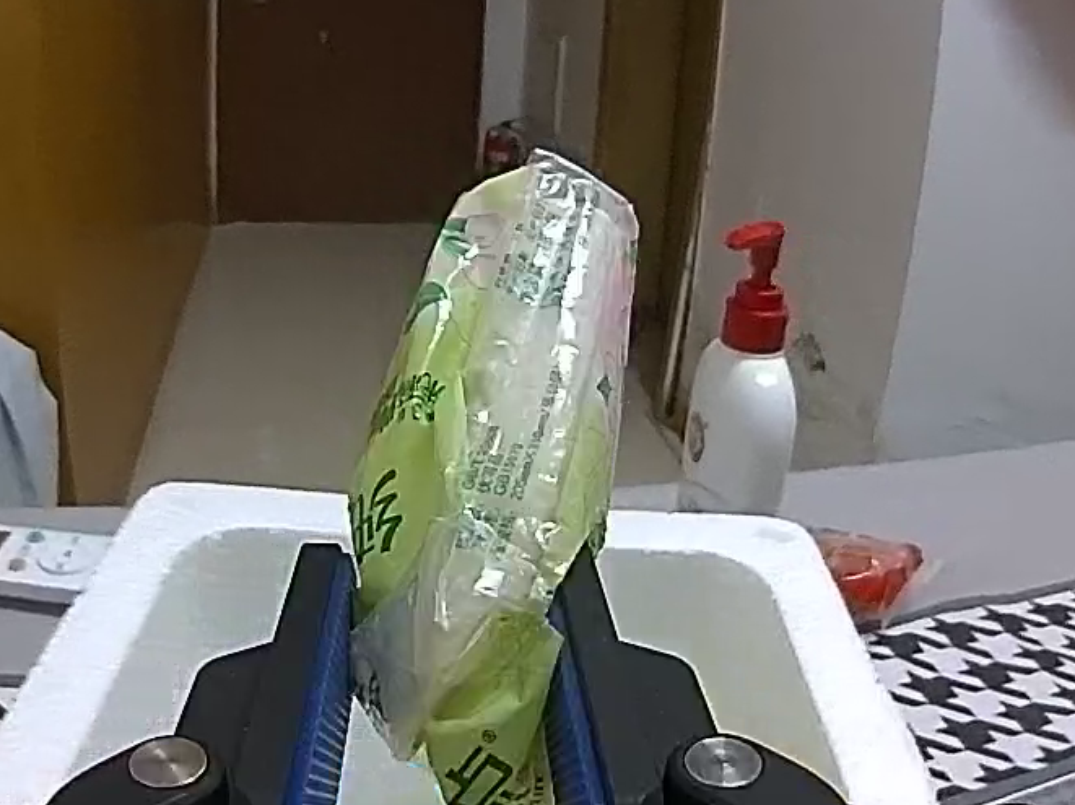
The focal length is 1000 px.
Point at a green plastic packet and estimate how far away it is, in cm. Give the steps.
Pixel: (482, 483)
Edges: (350, 492), (603, 528)
Apparent span = √((603 - 350)² + (528 - 492)²) = 256 px
Actual span ≈ 3.0 cm
Depth = focal length × actual span / apparent span = 1000 × 3.0 / 256 = 11.7 cm
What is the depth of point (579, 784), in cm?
8.3
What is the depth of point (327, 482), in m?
2.093
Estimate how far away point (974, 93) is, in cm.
134.0
